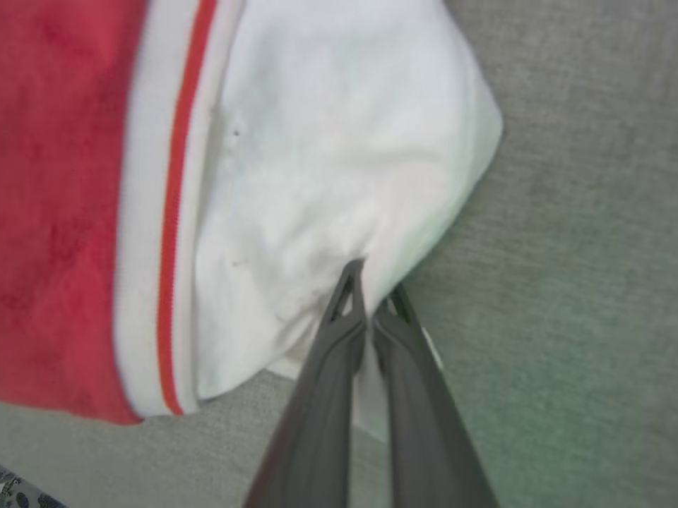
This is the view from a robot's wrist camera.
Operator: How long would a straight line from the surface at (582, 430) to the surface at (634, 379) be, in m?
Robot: Around 0.018 metres.
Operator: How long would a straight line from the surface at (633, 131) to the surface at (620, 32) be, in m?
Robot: Around 0.022 metres.
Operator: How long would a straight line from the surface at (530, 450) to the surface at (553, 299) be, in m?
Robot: Around 0.041 metres.
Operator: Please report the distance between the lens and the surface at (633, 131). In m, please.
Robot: Around 0.069 metres.
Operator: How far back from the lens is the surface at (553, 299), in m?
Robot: Around 0.079 metres.
